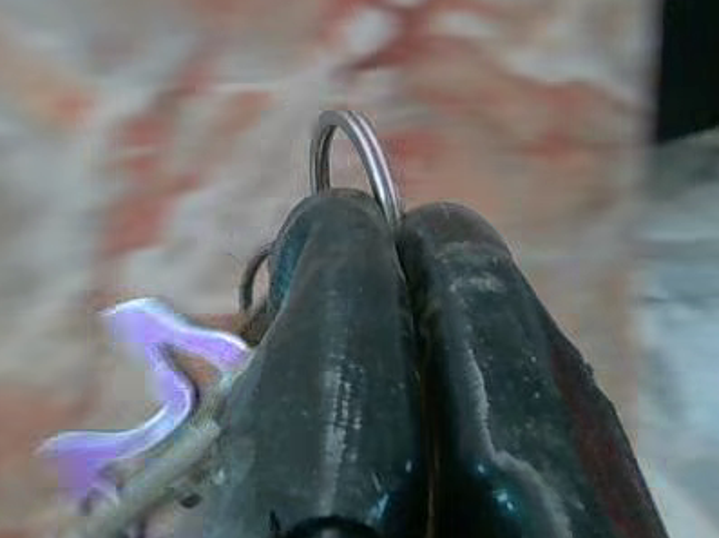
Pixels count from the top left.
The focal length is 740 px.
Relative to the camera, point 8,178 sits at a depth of 337 mm.
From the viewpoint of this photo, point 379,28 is 364 mm away.
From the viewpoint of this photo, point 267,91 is 359 mm away.
